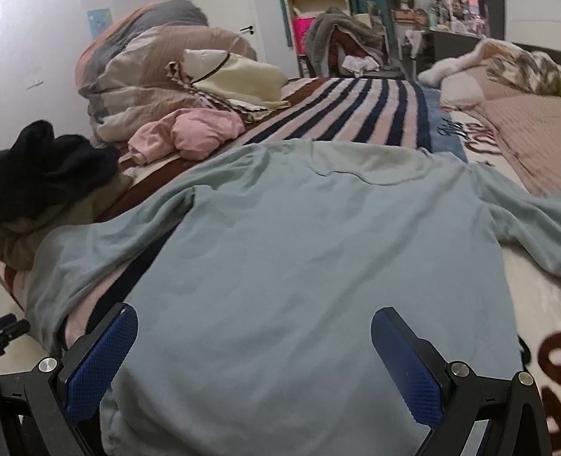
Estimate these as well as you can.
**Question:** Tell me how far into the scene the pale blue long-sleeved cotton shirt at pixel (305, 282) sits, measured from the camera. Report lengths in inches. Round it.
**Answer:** about 9in

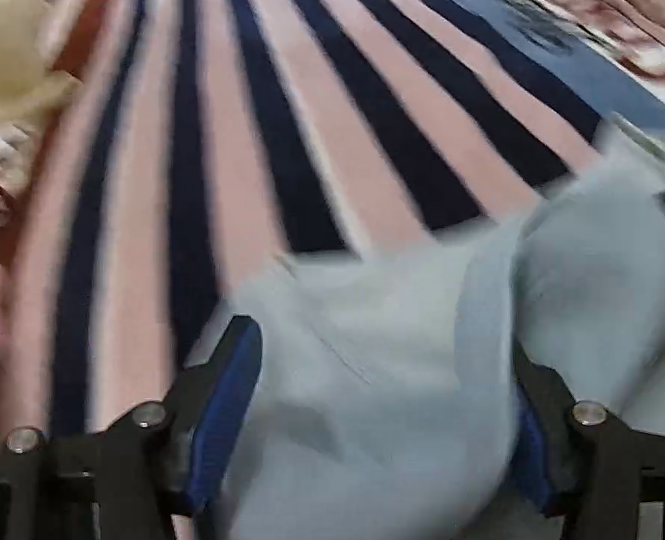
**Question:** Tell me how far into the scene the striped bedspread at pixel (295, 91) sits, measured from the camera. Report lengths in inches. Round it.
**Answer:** about 13in

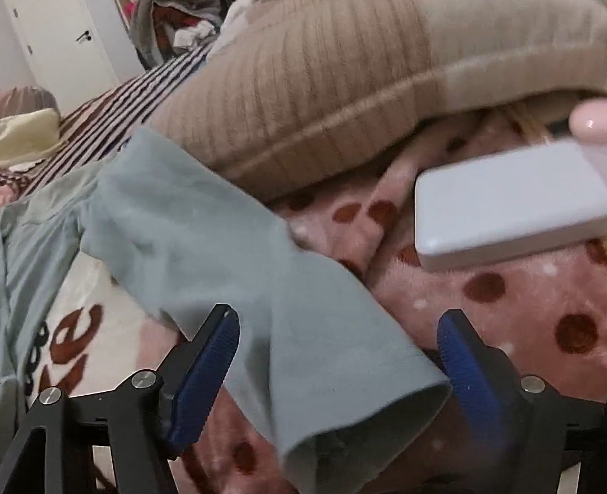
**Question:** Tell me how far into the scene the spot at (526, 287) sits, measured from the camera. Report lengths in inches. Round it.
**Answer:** about 5in

